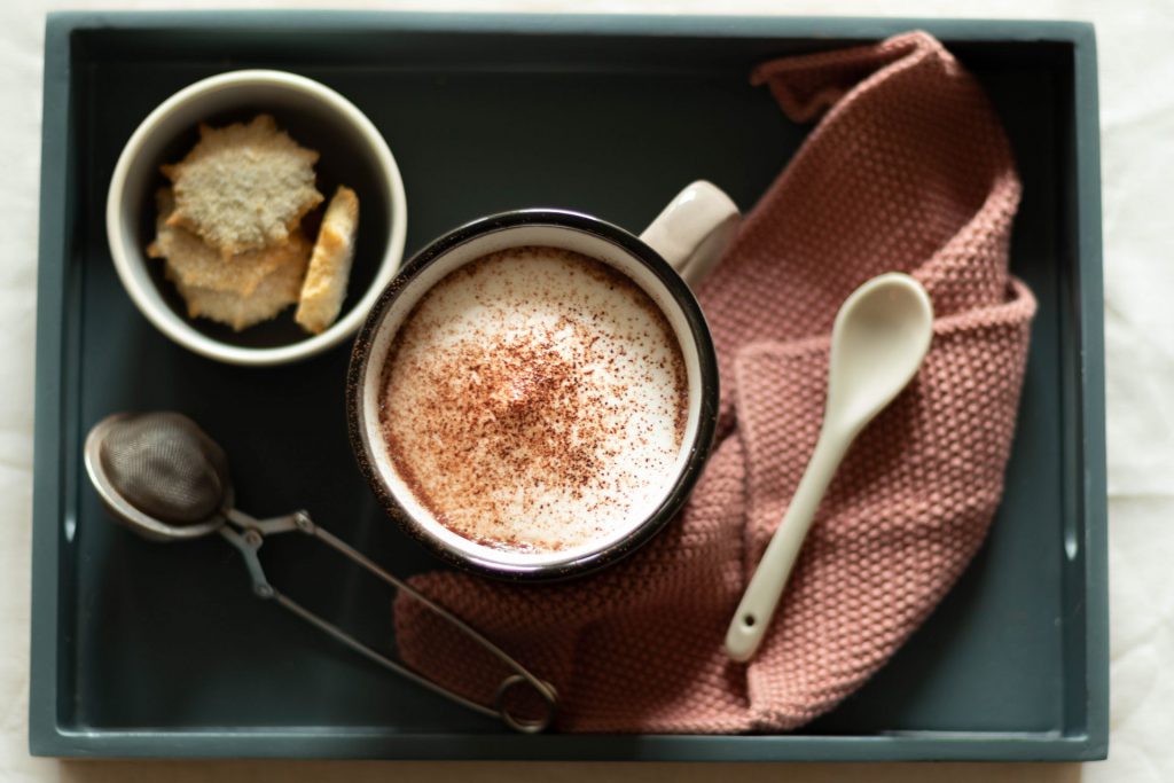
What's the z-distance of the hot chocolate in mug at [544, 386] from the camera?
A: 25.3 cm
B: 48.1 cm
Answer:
B
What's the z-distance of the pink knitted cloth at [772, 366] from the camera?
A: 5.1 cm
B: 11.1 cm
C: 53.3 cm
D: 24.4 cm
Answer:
C
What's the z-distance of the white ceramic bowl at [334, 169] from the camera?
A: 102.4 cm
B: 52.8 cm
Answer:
B
